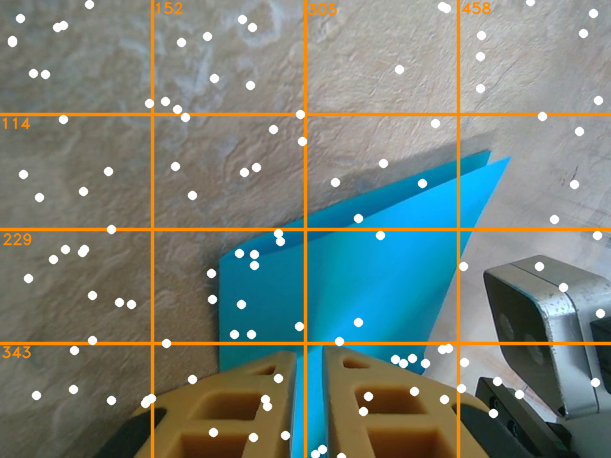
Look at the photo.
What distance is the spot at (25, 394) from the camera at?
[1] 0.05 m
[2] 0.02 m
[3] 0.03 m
1
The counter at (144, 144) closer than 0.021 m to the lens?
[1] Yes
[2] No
2
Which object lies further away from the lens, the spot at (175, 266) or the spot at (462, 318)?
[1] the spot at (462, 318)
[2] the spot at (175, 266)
1
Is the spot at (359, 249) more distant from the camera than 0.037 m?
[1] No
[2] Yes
2
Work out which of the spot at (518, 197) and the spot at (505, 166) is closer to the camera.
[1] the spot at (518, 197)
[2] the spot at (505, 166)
2
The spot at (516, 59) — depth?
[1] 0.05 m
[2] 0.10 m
2
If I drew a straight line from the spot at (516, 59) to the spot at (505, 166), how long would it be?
0.03 m
